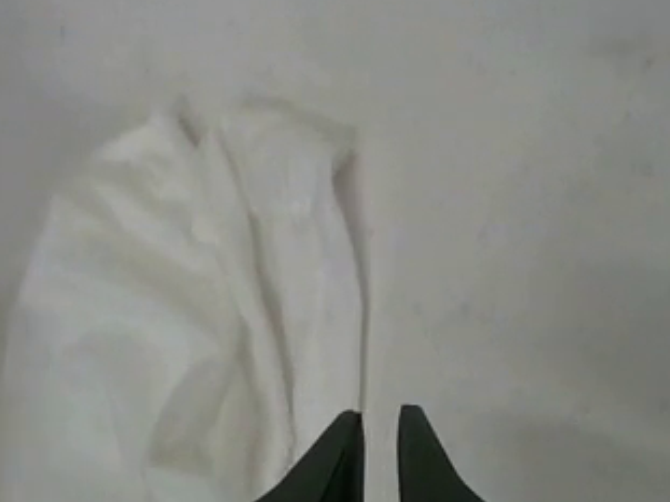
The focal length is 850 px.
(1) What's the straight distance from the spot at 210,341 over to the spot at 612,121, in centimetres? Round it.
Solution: 15 cm.
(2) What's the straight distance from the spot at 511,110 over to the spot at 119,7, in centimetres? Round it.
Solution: 17 cm.
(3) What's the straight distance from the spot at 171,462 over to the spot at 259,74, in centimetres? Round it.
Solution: 14 cm.
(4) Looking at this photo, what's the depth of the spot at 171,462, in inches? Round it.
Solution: 12 in.
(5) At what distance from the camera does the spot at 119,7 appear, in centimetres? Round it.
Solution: 31 cm.
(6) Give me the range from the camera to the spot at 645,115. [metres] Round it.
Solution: 0.19 m.
